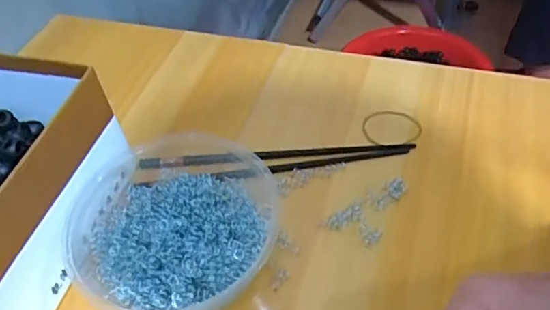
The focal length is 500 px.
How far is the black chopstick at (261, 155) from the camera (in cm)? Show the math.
Endpoints: (138, 164), (415, 145)
True size ≈ 23.9 cm
Size in the image = √((415 − 138)² + (164 − 145)²) = 278 px
Distance = focal length × true size ÷ size in the image = 500 × 23.9 ÷ 278 = 43.0 cm
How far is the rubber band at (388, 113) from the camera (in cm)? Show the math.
Endpoints: (361, 129), (422, 126)
True size ≈ 5.4 cm
Size in the image = √((422 − 361)² + (129 − 126)²) = 61 px
Distance = focal length × true size ÷ size in the image = 500 × 5.4 ÷ 61 = 44.3 cm
